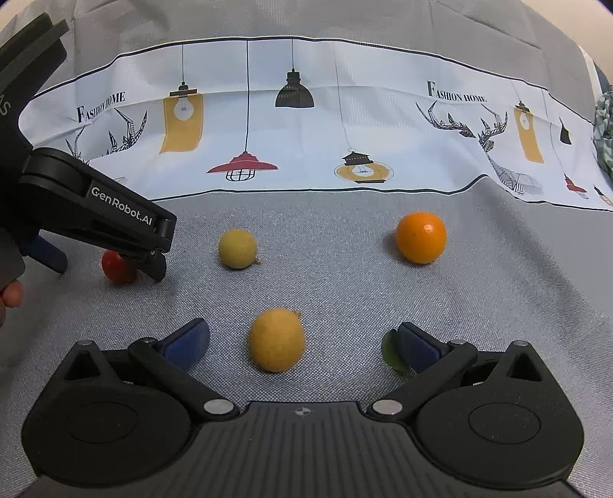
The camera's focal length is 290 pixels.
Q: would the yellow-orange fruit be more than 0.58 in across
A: yes
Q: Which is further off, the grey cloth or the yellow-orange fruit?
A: the grey cloth
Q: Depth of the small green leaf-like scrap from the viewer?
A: around 5.5 in
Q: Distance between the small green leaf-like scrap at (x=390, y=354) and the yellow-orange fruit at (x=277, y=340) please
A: around 2.4 in
